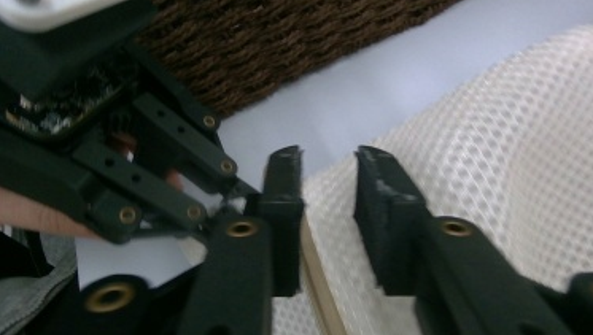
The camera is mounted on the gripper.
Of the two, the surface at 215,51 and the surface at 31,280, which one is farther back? the surface at 31,280
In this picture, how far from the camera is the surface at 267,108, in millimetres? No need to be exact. 254 millimeters
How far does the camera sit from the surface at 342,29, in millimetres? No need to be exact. 227 millimeters
